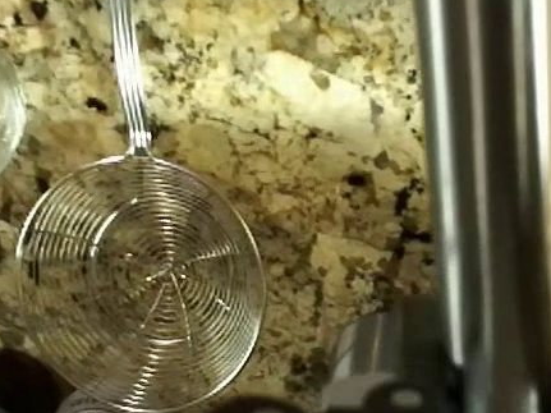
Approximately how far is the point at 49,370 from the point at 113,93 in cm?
19.3

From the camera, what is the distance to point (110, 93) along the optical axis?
50.0 centimetres

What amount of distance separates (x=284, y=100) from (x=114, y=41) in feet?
0.29

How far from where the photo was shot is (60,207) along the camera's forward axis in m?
0.54

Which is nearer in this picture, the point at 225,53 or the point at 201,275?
the point at 225,53

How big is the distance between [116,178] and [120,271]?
0.204 ft

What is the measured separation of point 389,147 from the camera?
48.4cm

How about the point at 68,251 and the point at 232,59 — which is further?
the point at 68,251

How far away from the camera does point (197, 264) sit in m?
0.53

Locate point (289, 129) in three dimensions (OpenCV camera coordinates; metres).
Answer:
(0.008, -0.039, 0.490)

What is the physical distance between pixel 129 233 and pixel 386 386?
419mm

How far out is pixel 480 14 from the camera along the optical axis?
0.13 meters

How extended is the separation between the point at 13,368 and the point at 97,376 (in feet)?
0.18

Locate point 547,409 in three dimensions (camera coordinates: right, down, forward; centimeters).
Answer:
(4.3, 3.2, 14.3)

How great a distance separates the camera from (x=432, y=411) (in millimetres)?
123

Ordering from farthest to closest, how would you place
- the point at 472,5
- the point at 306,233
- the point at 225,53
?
the point at 306,233
the point at 225,53
the point at 472,5

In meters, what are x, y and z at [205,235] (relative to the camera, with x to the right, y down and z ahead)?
(-0.039, 0.017, 0.525)

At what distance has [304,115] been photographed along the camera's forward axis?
0.48 metres

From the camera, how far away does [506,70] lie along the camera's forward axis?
0.418 feet

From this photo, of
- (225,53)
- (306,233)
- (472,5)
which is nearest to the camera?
(472,5)

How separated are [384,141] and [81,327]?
0.23m

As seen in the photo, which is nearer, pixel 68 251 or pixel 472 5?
pixel 472 5

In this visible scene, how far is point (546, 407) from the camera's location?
14.3 centimetres
